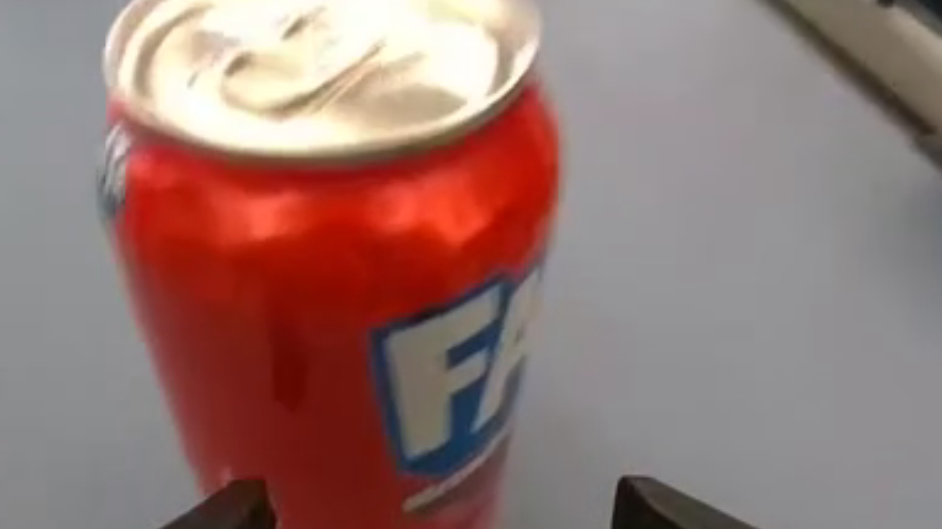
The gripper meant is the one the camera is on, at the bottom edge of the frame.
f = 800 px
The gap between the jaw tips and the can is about 0.050 m.
